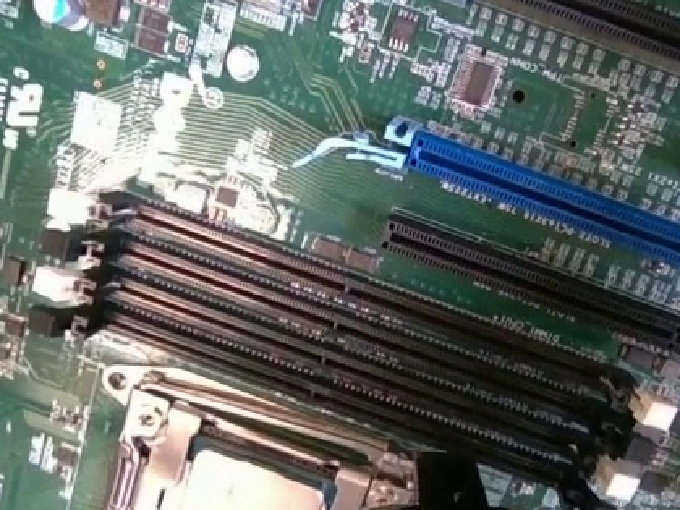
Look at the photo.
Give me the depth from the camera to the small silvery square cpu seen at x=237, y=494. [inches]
6.9 in.
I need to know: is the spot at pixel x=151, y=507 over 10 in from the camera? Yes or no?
No.
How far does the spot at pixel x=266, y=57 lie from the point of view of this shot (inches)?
6.3 in.
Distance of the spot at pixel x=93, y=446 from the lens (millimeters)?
190 mm.
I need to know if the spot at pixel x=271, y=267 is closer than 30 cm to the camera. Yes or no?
Yes.
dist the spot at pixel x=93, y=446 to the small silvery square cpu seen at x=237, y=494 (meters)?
0.047 m.
